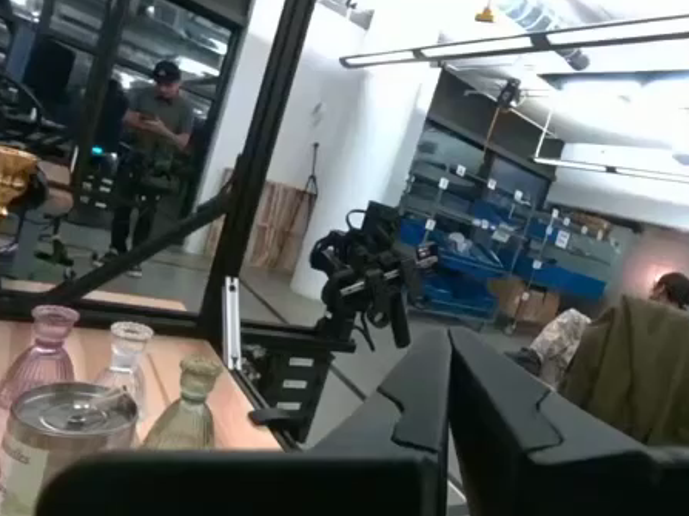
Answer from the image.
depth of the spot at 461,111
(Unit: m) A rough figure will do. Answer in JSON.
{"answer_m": 4.7}

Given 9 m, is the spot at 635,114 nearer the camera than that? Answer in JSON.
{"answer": true}

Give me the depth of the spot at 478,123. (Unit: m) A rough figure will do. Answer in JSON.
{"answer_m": 4.7}

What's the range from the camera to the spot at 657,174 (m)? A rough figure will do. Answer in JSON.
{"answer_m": 4.1}

